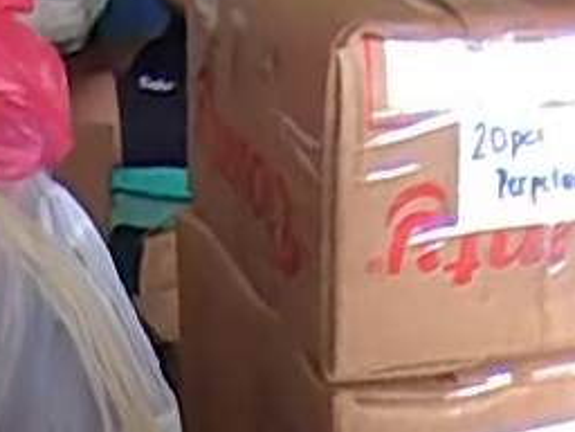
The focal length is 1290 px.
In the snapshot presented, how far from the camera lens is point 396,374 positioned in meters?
0.781

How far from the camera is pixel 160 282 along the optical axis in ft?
5.860

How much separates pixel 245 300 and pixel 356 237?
30.6 centimetres

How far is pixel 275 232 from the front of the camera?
0.846 m

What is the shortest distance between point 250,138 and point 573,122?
0.226 meters

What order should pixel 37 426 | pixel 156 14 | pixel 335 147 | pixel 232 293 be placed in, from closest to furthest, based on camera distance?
pixel 335 147 → pixel 37 426 → pixel 232 293 → pixel 156 14

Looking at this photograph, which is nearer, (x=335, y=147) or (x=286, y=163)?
(x=335, y=147)

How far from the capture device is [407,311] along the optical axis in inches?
30.38

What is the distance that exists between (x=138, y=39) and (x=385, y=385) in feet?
3.779

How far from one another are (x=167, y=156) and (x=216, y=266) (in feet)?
2.771

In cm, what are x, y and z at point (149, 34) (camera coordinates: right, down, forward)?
(-20.2, -26.4, 189.7)

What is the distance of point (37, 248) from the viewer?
26.51 inches

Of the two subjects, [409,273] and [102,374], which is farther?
[409,273]

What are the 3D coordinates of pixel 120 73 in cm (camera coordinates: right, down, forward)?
(-23.6, -20.1, 182.8)

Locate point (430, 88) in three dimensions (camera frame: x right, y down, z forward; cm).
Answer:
(8.0, -7.1, 72.6)

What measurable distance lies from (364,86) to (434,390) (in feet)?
0.656

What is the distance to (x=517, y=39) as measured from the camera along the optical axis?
2.440 ft

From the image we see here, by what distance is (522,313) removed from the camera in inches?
31.36

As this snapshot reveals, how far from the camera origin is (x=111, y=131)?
170.6cm

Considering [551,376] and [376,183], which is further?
[551,376]

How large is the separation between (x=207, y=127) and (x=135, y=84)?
816mm

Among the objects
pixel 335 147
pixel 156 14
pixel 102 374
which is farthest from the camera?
pixel 156 14

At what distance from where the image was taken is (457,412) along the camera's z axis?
0.805m
